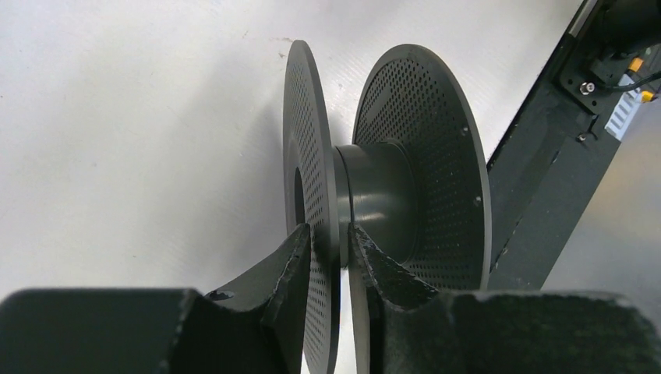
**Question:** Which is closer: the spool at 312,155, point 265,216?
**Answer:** The spool at 312,155

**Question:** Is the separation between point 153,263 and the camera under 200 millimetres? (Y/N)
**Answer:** N

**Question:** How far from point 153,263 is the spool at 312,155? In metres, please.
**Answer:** 0.219 metres

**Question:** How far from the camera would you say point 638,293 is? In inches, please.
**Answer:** 16.0 inches

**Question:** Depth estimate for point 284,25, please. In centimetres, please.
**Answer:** 31.2 centimetres

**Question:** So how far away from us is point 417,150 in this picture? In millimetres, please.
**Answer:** 197 millimetres

